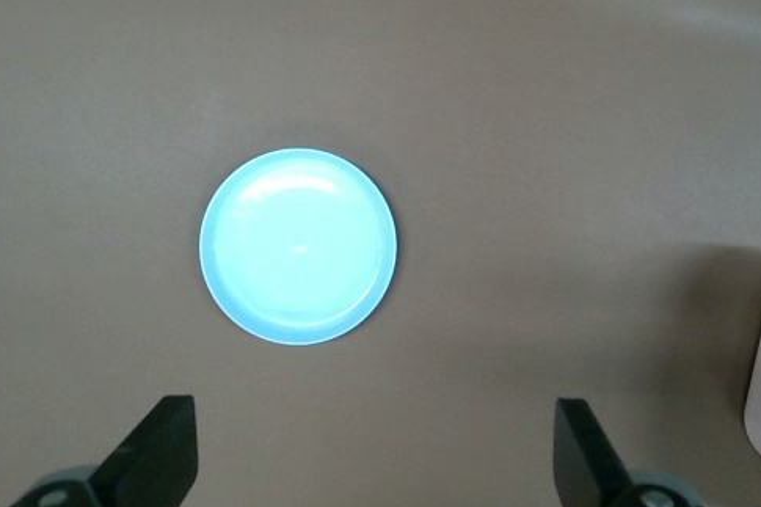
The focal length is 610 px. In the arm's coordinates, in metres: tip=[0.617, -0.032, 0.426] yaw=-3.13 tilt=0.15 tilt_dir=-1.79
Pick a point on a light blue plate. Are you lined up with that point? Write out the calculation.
Light blue plate: pixel (300, 245)
Going straight down, the gripper lands at: (389, 291)
Gap right in the picture: about -0.084 m
Gap up in the picture: about 0.046 m
Picture right, in the arm's axes = (cos(yaw), sin(yaw)) = (cos(-3.13), sin(-3.13)) = (-1.000, -0.012)
Picture up, in the arm's axes = (-sin(yaw), cos(yaw)) = (0.012, -1.000)
Move = gap right * picture right + gap up * picture up = -0.084 * (-1.000, -0.012) + 0.046 * (0.012, -1.000) = (0.085, -0.045) m
Target = tip + move = (0.617, -0.032) + (0.085, -0.045) = (0.702, -0.077) m
Distance to move = sqrt(0.085^2 + (-0.045)^2) = 0.096 m
Lined up (within 0.02 m)? 0.096 >= 0.02, so no
